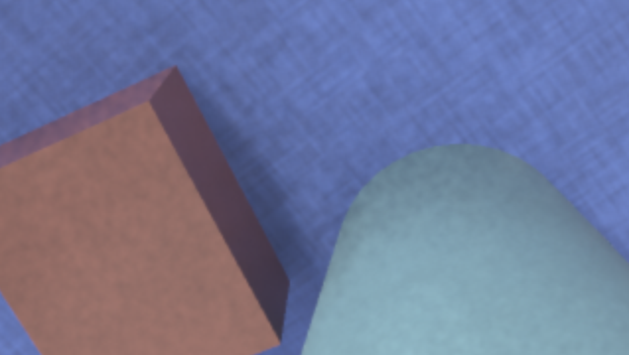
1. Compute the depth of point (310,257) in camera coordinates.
It's roughly 20.7 cm from the lens.
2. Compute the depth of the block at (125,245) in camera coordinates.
It's roughly 17.7 cm from the lens.
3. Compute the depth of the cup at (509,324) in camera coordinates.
It's roughly 10.5 cm from the lens.
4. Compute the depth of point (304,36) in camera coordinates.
It's roughly 18.9 cm from the lens.
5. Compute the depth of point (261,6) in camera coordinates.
It's roughly 18.7 cm from the lens.
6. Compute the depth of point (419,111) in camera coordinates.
It's roughly 19.4 cm from the lens.
